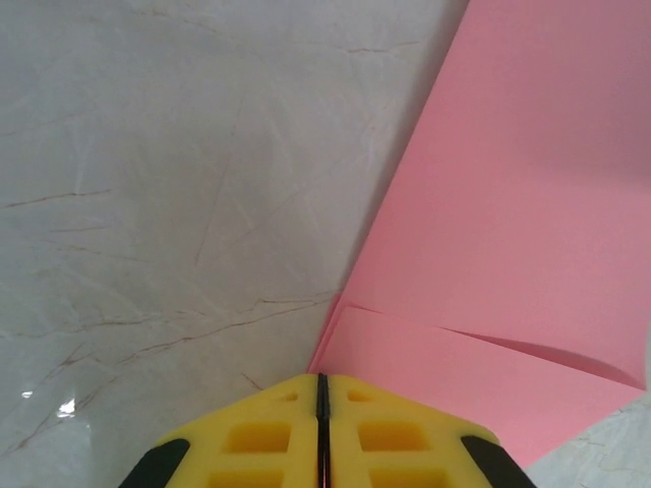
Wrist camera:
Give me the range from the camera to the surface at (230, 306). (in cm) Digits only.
8.5
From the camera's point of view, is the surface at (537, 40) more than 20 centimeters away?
no
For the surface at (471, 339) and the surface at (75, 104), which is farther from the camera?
surface at (471, 339)
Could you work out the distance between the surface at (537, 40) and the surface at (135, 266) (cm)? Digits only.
10.6
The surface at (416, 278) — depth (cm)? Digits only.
9.7
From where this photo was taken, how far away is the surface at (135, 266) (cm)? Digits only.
7.9
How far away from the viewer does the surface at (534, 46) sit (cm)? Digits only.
9.6
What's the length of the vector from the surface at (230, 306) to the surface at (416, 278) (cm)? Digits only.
4.4
